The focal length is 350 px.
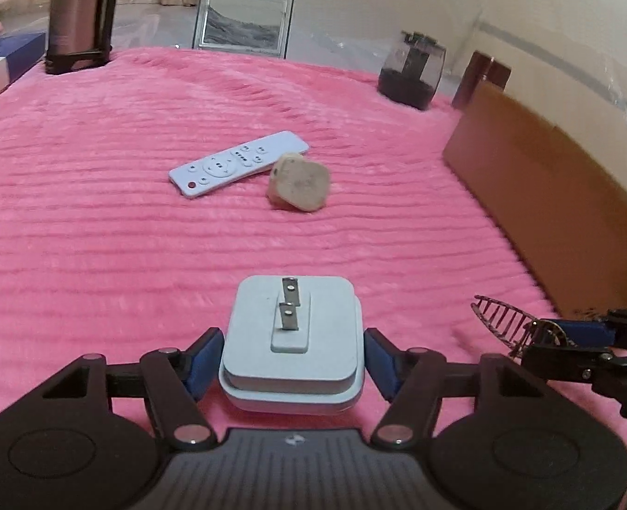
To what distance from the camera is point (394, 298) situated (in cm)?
25.0

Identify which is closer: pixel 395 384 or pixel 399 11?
pixel 395 384

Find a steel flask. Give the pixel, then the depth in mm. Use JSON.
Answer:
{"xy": [80, 15], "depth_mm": 380}

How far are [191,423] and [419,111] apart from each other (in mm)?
709

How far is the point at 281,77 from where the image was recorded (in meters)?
0.545

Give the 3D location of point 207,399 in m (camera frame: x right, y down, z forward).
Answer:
(-0.052, 0.072, 0.157)

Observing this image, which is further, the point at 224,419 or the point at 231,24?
the point at 231,24

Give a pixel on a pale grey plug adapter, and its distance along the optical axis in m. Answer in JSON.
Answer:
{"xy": [291, 345], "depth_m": 0.129}

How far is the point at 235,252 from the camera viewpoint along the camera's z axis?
0.797ft

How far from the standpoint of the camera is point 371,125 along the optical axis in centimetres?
47.9

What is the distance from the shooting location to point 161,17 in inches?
30.37

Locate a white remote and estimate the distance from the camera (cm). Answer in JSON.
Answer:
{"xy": [240, 169], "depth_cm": 30.5}

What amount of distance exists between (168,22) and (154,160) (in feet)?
2.435

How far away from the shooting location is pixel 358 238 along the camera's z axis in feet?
0.947

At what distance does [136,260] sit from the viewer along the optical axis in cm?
21.1

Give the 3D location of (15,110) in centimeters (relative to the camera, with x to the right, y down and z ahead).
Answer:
(-39.5, -19.4, 30.4)

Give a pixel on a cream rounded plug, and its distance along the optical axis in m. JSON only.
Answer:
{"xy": [301, 182], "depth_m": 0.290}

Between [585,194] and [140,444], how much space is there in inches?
14.64

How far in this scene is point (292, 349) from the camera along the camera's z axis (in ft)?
0.421

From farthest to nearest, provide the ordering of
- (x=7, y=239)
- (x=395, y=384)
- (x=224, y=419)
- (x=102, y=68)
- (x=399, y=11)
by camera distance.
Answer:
(x=399, y=11) > (x=102, y=68) > (x=7, y=239) > (x=224, y=419) > (x=395, y=384)

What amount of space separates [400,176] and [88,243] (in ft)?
1.069

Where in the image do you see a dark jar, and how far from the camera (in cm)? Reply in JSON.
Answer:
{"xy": [412, 71], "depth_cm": 62.8}
